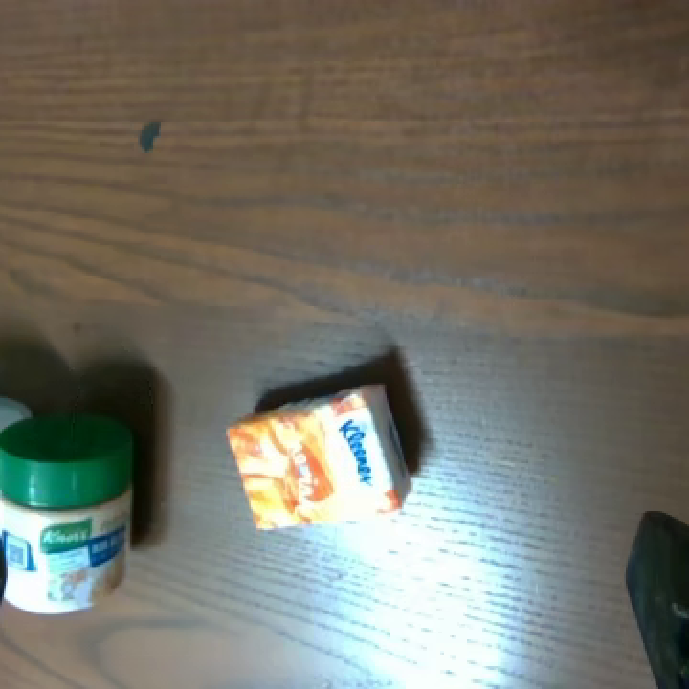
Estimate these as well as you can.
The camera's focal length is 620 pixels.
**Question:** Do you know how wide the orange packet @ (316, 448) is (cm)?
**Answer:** About 5.3 centimeters

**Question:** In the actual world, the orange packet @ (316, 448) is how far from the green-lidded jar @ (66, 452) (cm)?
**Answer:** About 12.4 centimeters

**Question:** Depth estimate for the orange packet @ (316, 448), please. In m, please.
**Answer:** About 0.266 meters

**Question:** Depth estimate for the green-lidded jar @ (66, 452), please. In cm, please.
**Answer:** About 29.7 centimeters

